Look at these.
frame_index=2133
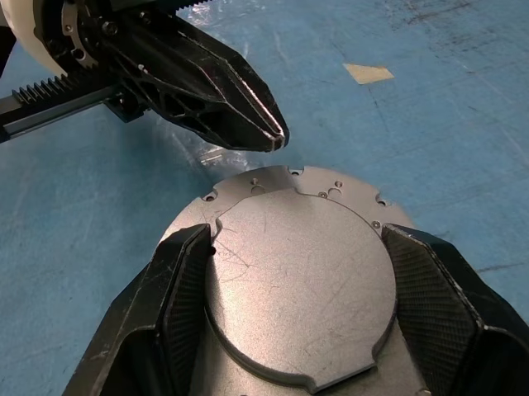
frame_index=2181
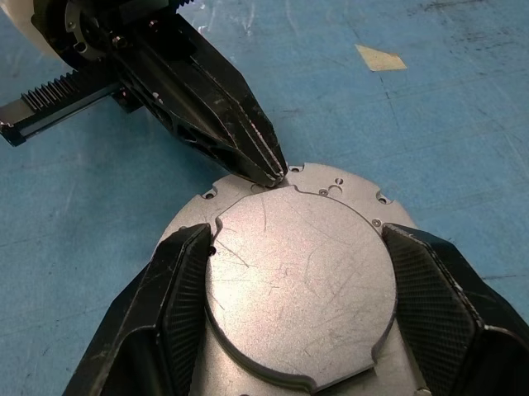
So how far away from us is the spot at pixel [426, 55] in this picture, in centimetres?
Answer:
21.0cm.
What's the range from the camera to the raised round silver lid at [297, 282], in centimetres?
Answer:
8.7cm.
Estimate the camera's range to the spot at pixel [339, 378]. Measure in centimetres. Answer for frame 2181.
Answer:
7.3cm.
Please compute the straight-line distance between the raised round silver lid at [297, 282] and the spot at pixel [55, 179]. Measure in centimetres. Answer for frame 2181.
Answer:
13.2cm.
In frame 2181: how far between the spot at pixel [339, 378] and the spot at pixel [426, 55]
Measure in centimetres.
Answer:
21.2cm.
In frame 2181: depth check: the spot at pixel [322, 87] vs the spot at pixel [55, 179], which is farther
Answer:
The spot at pixel [322, 87].
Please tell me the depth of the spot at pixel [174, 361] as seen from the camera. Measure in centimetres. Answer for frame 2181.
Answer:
6.6cm.
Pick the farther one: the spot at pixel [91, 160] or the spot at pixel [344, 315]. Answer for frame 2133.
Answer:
The spot at pixel [91, 160].
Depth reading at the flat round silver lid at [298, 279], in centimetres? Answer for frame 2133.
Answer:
8.8cm.
